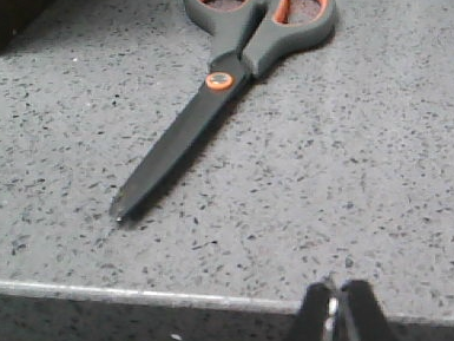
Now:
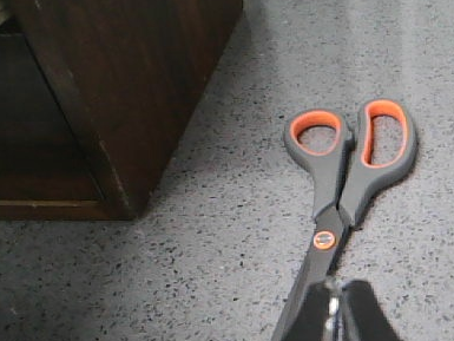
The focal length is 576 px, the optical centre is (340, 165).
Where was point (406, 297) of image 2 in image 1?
[310, 142]
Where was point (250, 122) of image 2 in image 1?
out of view
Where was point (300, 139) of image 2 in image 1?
[203, 1]
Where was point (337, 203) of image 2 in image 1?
[240, 53]
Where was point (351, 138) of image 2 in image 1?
[263, 4]
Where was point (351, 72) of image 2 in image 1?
out of view
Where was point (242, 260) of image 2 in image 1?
[115, 100]
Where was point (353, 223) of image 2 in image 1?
[255, 72]
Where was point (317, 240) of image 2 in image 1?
[211, 79]
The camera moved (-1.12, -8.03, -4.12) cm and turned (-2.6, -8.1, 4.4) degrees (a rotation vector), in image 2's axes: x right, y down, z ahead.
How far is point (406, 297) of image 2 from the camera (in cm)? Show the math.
Match in image 1: (310, 142)
Lens distortion: small
With the camera's turn undone = (310, 142) rotated by (2.6, 8.1, -4.4) degrees = (389, 115)
Parallax in y = 115 - 297 = -182 px
Pixels from centre = 115 - 165 = -50 px
Depth = (focal length · move down - pixels from centre · move ahead) / parallax = (576 · (-8.03) - (-50) · (-4.12)) / (-182) = (-4625.28 - 206) / (-182) = -4831.28 / (-182) = 26.5 cm
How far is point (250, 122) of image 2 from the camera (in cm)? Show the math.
Match in image 1: out of view, so can't triangulate
Estimated depth ≈ 38.1 cm
